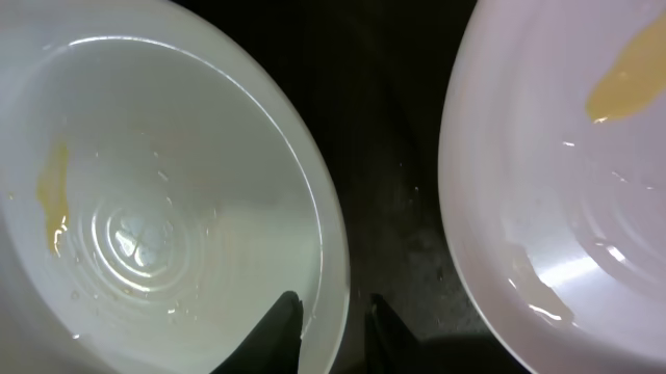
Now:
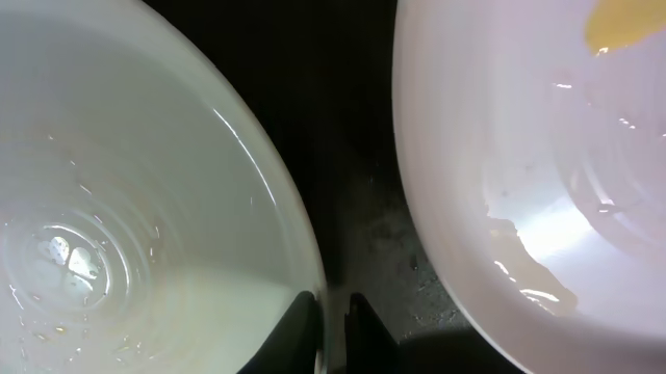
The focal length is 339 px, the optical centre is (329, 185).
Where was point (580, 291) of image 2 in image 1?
[577, 310]
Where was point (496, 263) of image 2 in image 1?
[509, 280]
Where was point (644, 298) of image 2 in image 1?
[632, 321]
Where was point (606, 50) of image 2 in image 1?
[603, 120]
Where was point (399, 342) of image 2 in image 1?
[420, 340]
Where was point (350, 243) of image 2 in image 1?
[388, 252]
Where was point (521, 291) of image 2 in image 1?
[528, 305]
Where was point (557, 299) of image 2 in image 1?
[557, 315]
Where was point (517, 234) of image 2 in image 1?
[528, 256]
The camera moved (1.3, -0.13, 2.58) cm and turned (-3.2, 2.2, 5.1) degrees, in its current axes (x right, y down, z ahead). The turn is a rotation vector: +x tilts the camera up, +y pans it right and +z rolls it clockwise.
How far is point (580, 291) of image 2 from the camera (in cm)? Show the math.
Same point in image 1: (577, 310)
Lens distortion: small
Corrected for the turn = (577, 310) rotated by (3.2, -2.2, -5.1) degrees = (562, 265)
Shift in y = 265 - 291 = -26 px
Pixels from centre = 265 - 185 = 80 px
Depth = (focal length * move down - pixels from centre * move ahead) / shift = (339 * (-0.13) - 80 * 2.58) / (-26) = (-44.07 - 206.4) / (-26) = -250.47 / (-26) = 9.6 cm
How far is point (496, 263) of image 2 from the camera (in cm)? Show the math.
Same point in image 1: (509, 280)
Lens distortion: small
Corrected for the turn = (509, 280) rotated by (3.2, -2.2, -5.1) degrees = (497, 243)
Shift in y = 243 - 263 = -20 px
Pixels from centre = 243 - 185 = 58 px
Depth = (focal length * move down - pixels from centre * move ahead) / shift = (339 * (-0.13) - 58 * 2.58) / (-20) = (-44.07 - 149.64) / (-20) = -193.71 / (-20) = 9.7 cm
